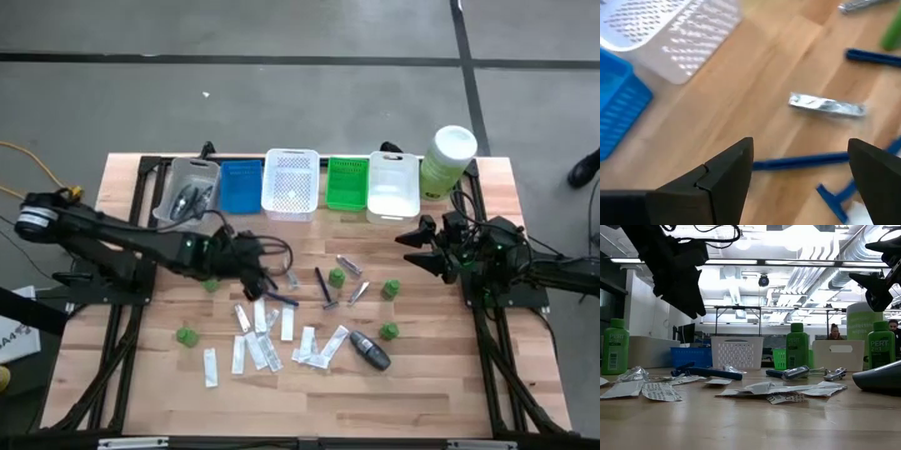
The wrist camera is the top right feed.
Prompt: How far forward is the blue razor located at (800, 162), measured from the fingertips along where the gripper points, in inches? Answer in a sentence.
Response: Projected onto the approach axis, the distance from the fingertips to the blue razor located at (800, 162) comes to 3.2 inches.

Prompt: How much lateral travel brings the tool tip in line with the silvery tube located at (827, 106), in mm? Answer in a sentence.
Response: Seen from the wrist camera, the silvery tube located at (827, 106) is offset from the fingertips by 37 millimeters right.

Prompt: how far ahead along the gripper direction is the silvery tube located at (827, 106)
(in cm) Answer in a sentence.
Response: In the pointing direction, the distance still to close between the jaws and the silvery tube located at (827, 106) is 11.2 centimeters.

